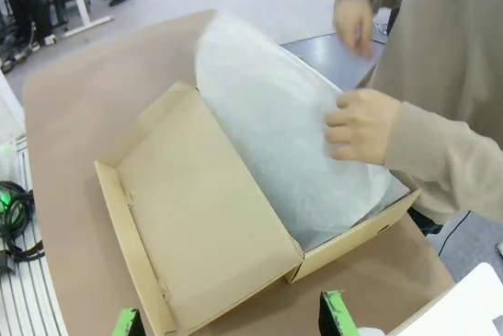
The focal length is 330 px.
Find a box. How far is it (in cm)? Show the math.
Position in the image: (205, 243)
Edge pixels: (206, 106), (294, 281)
Apparent span = √((294 − 206)² + (281 − 106)²) = 196 px
True span ≈ 28.9 cm
Depth = focal length × true span / apparent span = 330 × 28.9 / 196 = 48.7 cm
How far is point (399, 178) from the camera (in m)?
0.471
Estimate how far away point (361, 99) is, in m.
0.326
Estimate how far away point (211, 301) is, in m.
0.430
